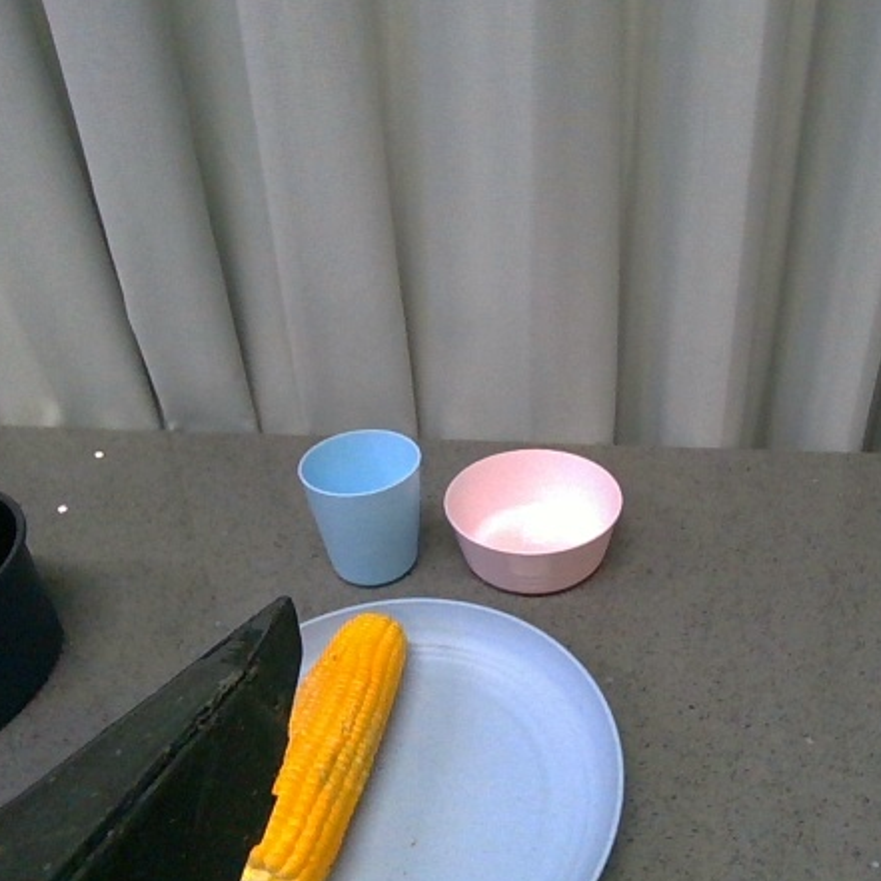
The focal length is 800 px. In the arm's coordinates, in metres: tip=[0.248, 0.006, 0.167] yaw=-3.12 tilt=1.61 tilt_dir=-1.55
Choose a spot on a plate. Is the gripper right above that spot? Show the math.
Plate: pixel (508, 770)
Where the gripper would land: below the picture
Offset right in the picture ≈ -0.037 m
Offset up in the picture ≈ 0.198 m
Picture right, in the arm's axes = (cos(yaw), sin(yaw)) = (cos(-3.12), sin(-3.12)) = (-1.000, -0.022)
Picture up, in the arm's axes = (-sin(yaw), cos(yaw)) = (0.022, -1.000)
Move = offset right × picture right + offset up × picture up = -0.037 × (-1.000, -0.022) + 0.198 × (0.022, -1.000) = (0.041, -0.197) m
New position = tip + move = (0.248, 0.006) + (0.041, -0.197) = (0.289, -0.191) m
Distance to move = √(0.041² + (-0.197)²) = 0.201 m
Lined up (within 0.02 m)? 0.201 ≥ 0.02, so no
